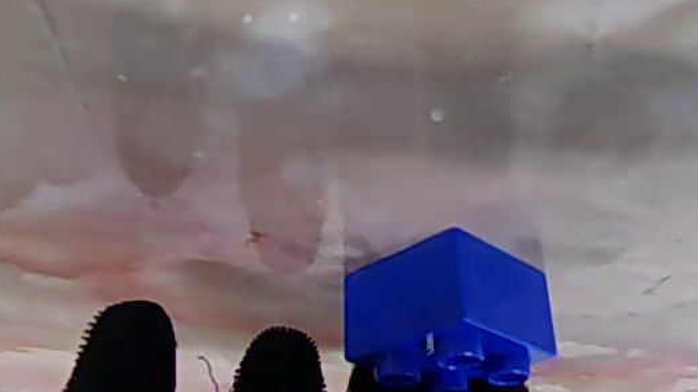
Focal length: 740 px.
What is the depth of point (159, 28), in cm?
9.9
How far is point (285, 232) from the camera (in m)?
0.149
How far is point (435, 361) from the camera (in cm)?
12.5
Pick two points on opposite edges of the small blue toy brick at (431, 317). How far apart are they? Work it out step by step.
Real size ≈ 4.2 cm
Opposite edges: (344, 336), (548, 293)
Size in pixels = √((548 − 344)² + (336 − 293)²) = 208 px
